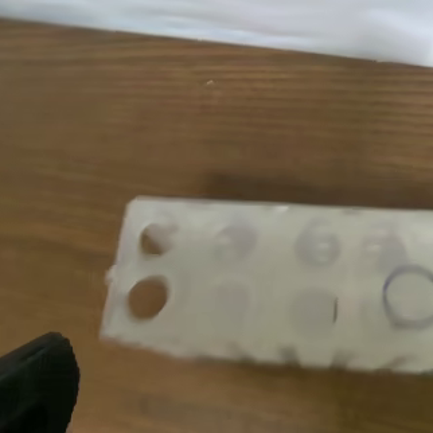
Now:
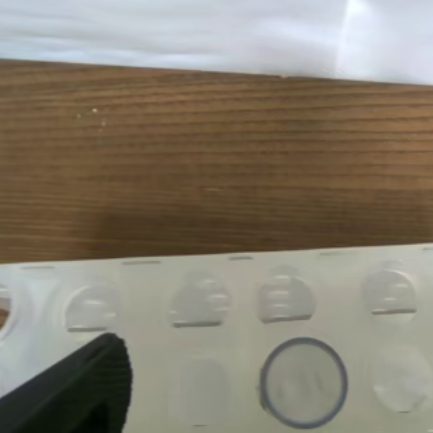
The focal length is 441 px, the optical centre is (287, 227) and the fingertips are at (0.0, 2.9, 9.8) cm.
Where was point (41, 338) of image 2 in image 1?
[199, 257]
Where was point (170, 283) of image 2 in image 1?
[296, 226]
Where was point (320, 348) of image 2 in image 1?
[424, 276]
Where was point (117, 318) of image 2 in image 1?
[254, 249]
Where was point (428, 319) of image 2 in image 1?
out of view
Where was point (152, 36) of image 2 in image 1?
[267, 20]
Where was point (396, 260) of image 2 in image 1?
out of view
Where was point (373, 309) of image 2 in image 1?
out of view
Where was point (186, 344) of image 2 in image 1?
[306, 275]
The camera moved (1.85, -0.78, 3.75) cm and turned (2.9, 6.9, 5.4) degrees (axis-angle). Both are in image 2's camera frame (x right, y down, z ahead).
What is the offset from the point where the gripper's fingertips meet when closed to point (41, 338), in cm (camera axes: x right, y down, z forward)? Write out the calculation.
Same point in image 1: (199, 257)
Lens distortion: small
Corrected for the turn = (199, 257) rotated by (-2.9, -6.9, -5.4) degrees = (146, 292)
Disparity in x = 146 - 41 = 105 px
Pixels from centre = 146 - 287 = -141 px
Depth = (focal length * move right - pixels from centre * move ahead) / disparity = (441 * 1.85 - (-141) * 3.75) / 105 = (815.85 - (-528.75)) / 105 = 1344.6 / 105 = 12.8 cm
Right of the camera = (x - centre x) * depth / focal length = (41 - 287) * 12.8 / 441 = -7.1 cm
Down from the camera = (y - centre y) * depth / focal length = (338 - 227) * 12.8 / 441 = 3.2 cm
Offset = (right, down, depth) - fingertips = (-7.1, 3.2, 12.8) - (0.0, 2.9, 9.8) = (-7.1, 0.3, 3.0) cm
Between the fingers? no
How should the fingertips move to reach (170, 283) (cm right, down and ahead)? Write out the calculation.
Same point in image 1: (296, 226)
Lens distortion: small
Corrected for the turn = (296, 226) rotated by (-2.9, -6.9, -5.4) degrees = (244, 250)
Disparity in x = 244 - 170 = 74 px
Pixels from centre = 244 - 287 = -43 px
Depth = (focal length * move right - pixels from centre * move ahead) / disparity = (441 * 1.85 - (-43) * 3.75) / 74 = (815.85 - (-161.25)) / 74 = 977.1 / 74 = 13.2 cm
Right of the camera = (x - centre x) * depth / focal length = (170 - 287) * 13.2 / 441 = -3.5 cm
Down from the camera = (y - centre y) * depth / focal length = (283 - 227) * 13.2 / 441 = 1.7 cm
Offset = (right, down, depth) - fingertips = (-3.5, 1.7, 13.2) - (0.0, 2.9, 9.8) = (-3.5, -1.2, 3.4) cm
Between the fingers? no
